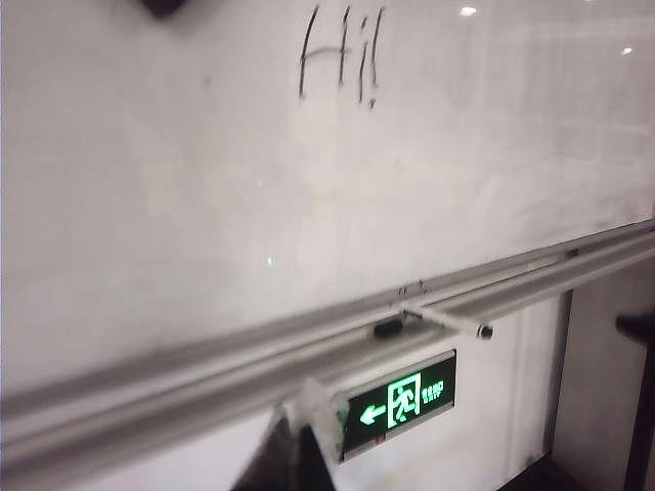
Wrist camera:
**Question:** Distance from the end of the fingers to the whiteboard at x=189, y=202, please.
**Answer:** 31.7 centimetres.

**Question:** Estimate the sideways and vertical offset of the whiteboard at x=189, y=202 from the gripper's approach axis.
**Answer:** 11.4 centimetres to the left, 7.4 centimetres down.

